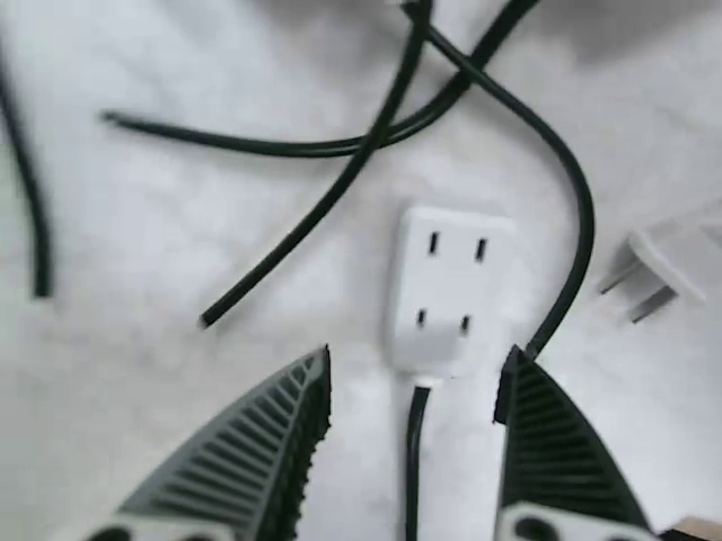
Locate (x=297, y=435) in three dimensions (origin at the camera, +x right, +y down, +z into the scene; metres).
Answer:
(-0.012, 0.031, 0.097)

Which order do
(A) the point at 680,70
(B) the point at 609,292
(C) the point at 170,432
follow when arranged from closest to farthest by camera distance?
1. (A) the point at 680,70
2. (B) the point at 609,292
3. (C) the point at 170,432

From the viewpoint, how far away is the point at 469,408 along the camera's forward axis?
0.169 metres

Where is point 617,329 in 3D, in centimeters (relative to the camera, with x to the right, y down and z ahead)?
(7.8, 1.8, 15.7)

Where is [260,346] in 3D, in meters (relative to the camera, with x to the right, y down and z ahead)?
(-0.033, 0.024, 0.165)

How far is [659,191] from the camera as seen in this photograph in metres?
0.142

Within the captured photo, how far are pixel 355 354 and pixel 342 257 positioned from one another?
0.033m

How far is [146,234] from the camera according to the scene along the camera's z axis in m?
0.153

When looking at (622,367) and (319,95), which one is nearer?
(319,95)

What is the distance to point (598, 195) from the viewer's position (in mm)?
143

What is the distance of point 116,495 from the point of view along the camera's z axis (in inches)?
7.47

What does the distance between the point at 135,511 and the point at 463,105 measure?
11.7cm

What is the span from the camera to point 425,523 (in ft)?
0.611

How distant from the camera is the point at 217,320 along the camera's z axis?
6.41 inches

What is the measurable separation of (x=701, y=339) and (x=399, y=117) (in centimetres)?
11.4

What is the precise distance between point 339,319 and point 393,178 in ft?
0.156

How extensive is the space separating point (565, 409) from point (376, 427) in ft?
0.283

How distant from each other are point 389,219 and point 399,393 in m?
0.060

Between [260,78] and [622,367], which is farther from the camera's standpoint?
[622,367]

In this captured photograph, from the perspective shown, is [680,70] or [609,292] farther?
[609,292]

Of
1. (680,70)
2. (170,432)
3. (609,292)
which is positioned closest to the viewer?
(680,70)

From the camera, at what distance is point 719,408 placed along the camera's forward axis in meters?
0.164

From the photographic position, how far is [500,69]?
132mm
